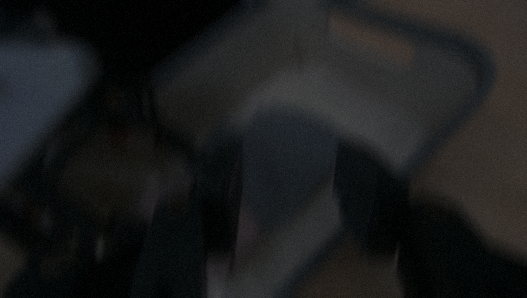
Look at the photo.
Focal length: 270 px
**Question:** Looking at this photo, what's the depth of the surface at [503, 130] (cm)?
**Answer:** 21.1

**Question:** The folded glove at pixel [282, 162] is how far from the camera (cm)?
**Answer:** 22.1

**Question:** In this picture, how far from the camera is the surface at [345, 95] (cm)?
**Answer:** 26.7

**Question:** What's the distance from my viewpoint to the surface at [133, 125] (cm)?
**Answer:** 15.4

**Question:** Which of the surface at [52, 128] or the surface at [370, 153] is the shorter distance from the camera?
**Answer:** surface at [370, 153]

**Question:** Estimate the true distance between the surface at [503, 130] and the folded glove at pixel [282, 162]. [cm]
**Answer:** 17.5

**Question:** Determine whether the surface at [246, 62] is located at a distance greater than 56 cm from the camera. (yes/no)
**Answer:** No.

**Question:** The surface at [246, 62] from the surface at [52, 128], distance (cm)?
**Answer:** 18.5

